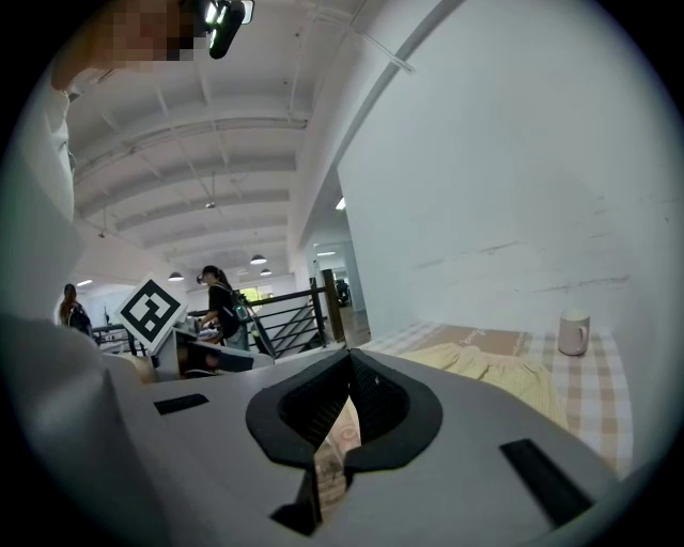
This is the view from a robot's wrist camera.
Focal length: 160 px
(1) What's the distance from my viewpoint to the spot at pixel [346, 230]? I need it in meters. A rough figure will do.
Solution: Around 4.8m.
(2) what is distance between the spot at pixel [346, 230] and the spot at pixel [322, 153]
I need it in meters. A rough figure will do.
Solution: Best guess: 3.3m.
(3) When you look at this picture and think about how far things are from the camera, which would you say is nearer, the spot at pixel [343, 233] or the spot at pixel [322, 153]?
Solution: Should be the spot at pixel [322, 153].
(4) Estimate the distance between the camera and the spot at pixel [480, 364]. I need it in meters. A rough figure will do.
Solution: That's 0.3m.
